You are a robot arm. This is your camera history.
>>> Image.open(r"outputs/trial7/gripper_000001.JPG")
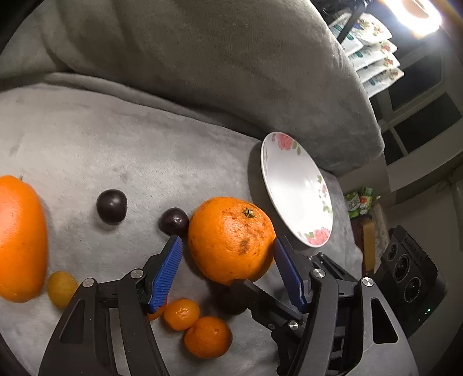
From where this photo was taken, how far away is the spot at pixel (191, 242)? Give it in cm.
It's 12.0 centimetres away.
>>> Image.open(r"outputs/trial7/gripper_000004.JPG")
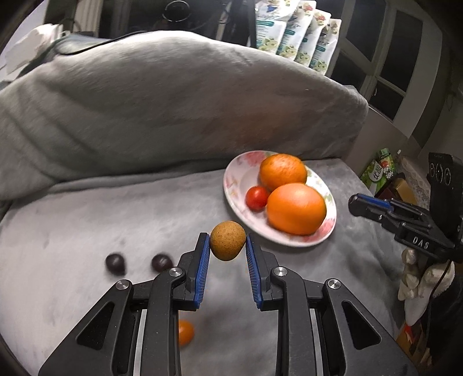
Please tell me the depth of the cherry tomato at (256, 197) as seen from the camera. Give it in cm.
22.7 centimetres.
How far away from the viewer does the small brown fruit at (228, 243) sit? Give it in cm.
It's roughly 11.2 centimetres from the lens.
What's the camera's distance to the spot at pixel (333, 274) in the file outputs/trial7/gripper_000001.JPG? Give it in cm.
Approximately 14.2 centimetres.
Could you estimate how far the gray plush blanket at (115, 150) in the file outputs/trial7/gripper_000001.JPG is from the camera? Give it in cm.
The depth is 12.9 centimetres.
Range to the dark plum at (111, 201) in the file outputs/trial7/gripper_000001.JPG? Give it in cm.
Estimated at 10.1 centimetres.
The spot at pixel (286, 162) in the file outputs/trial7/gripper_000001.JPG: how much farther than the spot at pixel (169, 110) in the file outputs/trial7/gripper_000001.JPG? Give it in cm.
Close to 8.5 centimetres.
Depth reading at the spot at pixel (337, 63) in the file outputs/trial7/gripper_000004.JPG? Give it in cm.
95.2 centimetres or so.
